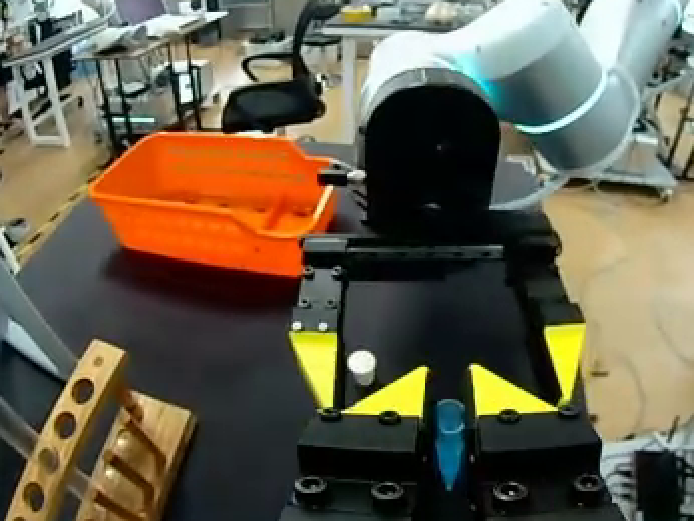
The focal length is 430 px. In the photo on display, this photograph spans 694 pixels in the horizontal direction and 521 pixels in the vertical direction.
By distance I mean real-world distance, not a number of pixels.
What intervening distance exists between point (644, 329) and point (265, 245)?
1.395 m

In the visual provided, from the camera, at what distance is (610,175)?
177.5 centimetres

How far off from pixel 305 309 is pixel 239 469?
191 mm

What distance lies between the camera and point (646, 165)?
1727 millimetres

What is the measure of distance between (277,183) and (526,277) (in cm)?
38.2

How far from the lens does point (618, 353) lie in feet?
3.843

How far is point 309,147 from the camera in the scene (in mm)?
662

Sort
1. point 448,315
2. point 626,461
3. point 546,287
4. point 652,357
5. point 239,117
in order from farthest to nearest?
point 239,117 → point 652,357 → point 626,461 → point 448,315 → point 546,287

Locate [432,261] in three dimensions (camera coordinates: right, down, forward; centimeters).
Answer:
(4.5, 0.1, 22.1)

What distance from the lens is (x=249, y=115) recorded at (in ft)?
5.420

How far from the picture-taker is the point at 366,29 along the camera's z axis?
1434 mm

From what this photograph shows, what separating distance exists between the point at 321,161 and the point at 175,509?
396 mm

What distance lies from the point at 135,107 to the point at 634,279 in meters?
2.826

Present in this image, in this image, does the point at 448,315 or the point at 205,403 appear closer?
the point at 205,403

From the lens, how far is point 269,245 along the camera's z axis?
0.414m

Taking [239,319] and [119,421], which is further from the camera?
[239,319]

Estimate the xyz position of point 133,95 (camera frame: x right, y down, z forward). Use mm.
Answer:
(-1399, -957, 2300)

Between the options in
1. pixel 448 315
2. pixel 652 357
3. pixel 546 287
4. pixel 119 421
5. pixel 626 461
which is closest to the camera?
pixel 546 287

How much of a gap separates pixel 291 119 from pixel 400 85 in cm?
161.1

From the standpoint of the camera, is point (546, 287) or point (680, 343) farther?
point (680, 343)

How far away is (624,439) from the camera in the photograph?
36.84 inches

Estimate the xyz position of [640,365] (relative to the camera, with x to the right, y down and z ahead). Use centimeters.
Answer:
(92.3, 37.7, 111.8)

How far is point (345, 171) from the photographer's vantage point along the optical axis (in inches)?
10.88
